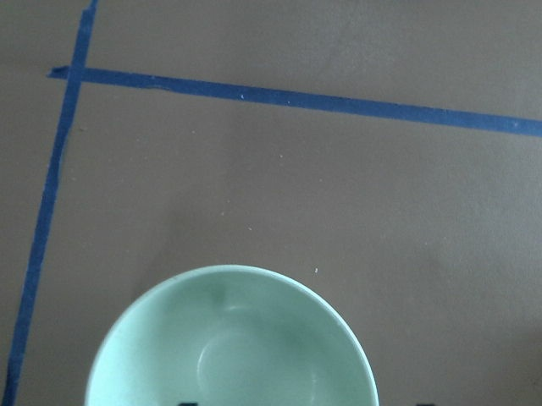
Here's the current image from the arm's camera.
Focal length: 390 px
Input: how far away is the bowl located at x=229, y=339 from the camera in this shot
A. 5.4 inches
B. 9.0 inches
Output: B. 9.0 inches
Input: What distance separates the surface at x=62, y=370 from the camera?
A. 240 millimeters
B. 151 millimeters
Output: A. 240 millimeters
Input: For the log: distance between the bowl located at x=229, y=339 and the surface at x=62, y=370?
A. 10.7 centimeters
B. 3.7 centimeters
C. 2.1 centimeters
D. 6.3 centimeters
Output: A. 10.7 centimeters
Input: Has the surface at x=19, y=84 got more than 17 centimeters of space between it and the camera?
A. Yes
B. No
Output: A. Yes
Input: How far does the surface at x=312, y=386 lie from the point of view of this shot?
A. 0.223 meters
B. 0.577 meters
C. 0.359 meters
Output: A. 0.223 meters
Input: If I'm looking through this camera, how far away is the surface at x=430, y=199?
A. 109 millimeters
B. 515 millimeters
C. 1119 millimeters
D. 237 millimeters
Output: D. 237 millimeters
